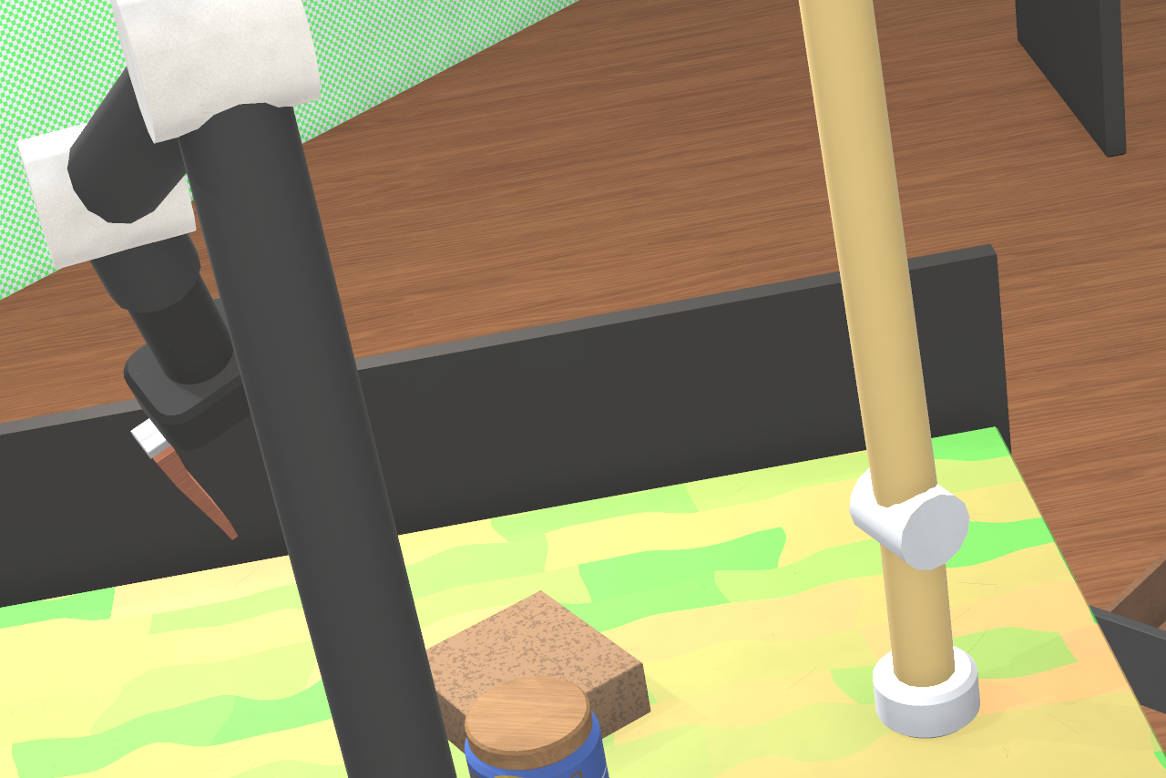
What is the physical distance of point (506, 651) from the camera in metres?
1.651

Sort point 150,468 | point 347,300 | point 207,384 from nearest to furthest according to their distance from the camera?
point 207,384
point 150,468
point 347,300

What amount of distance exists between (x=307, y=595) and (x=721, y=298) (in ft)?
2.827

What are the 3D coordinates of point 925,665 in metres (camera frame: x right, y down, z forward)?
(0.230, 0.186, 1.548)

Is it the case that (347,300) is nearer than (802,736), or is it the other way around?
(802,736)

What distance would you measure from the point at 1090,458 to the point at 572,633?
148.7 centimetres

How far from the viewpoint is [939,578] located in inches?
59.87

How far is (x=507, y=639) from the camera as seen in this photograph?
1.663 meters

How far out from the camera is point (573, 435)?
186.5 cm

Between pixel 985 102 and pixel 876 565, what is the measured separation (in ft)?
7.909

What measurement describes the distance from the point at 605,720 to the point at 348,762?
1.887ft

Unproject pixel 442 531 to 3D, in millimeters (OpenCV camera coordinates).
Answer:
(-115, 117, 1889)

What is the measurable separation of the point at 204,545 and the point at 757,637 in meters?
0.479

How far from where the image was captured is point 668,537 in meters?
1.829

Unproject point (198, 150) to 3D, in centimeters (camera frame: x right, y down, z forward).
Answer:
(-15.5, -9.6, 92.8)

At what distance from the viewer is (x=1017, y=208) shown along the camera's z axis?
364.8 centimetres

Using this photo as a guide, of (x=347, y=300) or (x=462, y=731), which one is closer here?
(x=462, y=731)

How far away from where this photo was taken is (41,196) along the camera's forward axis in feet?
3.487

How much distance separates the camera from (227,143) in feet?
3.029

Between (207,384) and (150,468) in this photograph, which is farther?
(150,468)

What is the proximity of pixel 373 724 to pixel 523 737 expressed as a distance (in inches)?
14.59

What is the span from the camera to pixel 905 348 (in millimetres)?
1430

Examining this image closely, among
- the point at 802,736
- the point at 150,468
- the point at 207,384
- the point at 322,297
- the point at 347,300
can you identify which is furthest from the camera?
the point at 347,300
